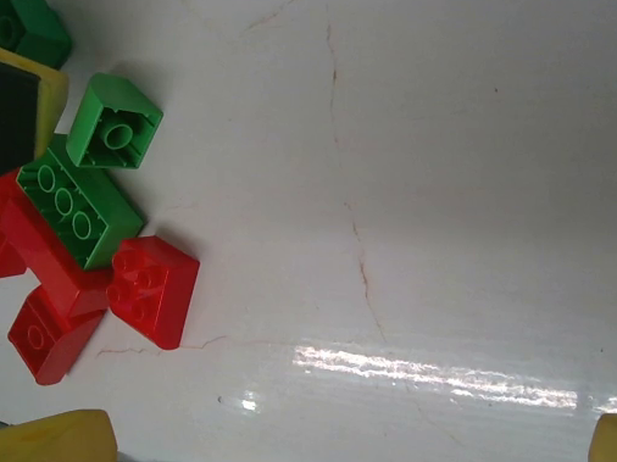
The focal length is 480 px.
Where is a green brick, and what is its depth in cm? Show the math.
Position in the image: (93, 216)
Endpoints: (51, 225), (109, 178)
Size in the image = √((109 - 51)² + (225 - 178)²) = 75 px
Physical size ≈ 3.6 cm
Depth = focal length · physical size / size in the image = 480 · 3.6 / 75 = 23.0 cm
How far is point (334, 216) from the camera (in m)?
0.18
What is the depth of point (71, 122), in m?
0.25
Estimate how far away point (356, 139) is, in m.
0.18
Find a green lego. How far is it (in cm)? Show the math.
Position in the image: (117, 121)
Endpoints: (99, 167), (131, 83)
Size in the image = √((131 - 99)² + (167 - 83)²) = 90 px
Physical size ≈ 4.1 cm
Depth = focal length · physical size / size in the image = 480 · 4.1 / 90 = 21.9 cm
